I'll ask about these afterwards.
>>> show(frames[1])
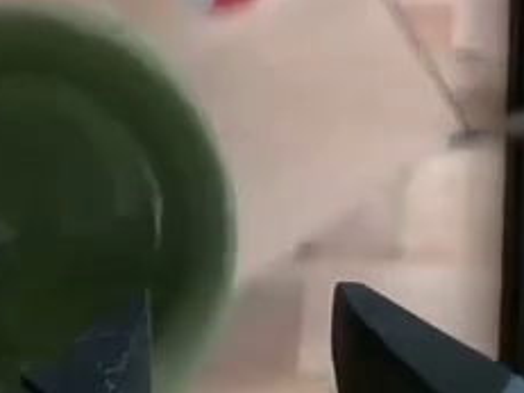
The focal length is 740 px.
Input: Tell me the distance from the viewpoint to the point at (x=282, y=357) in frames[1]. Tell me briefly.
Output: Estimated at 0.296 meters.
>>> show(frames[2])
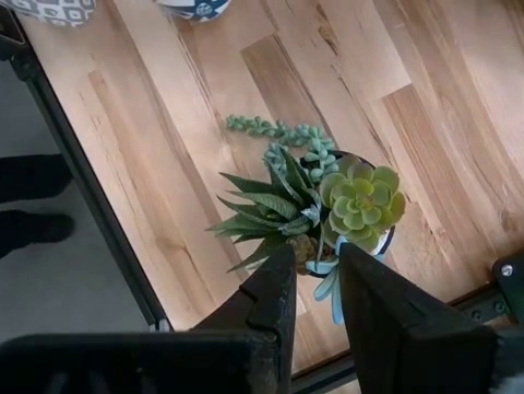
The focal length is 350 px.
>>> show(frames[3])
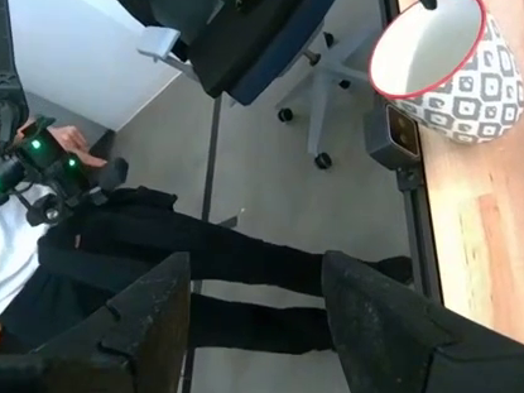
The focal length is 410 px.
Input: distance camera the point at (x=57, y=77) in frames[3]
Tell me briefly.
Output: That's 3.149 meters.
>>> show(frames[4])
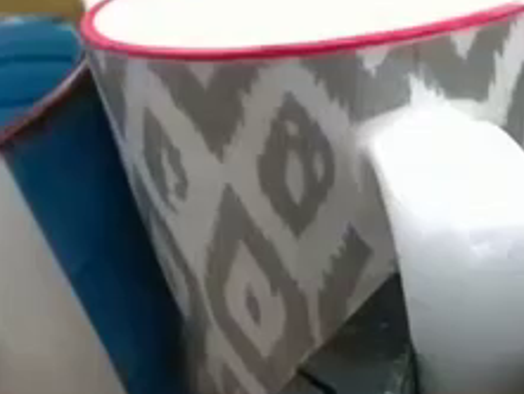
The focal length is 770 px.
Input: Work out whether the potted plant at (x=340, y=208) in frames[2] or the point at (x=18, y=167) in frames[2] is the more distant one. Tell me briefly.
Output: The more distant is the point at (x=18, y=167) in frames[2].
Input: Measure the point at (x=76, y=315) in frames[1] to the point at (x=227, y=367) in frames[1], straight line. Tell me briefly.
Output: My estimate is 0.089 meters.
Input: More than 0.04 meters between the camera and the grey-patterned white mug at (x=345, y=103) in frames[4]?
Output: yes
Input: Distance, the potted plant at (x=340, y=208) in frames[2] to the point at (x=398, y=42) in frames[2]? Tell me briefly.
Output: Straight line: 0.182 meters.
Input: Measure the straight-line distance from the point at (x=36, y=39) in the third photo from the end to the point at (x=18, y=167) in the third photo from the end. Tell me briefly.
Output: It comes to 0.812 meters.
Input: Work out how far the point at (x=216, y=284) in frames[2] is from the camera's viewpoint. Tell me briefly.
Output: I'd estimate 0.351 meters.
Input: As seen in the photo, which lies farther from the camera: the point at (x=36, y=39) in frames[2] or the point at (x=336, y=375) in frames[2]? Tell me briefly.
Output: That would be the point at (x=36, y=39) in frames[2].
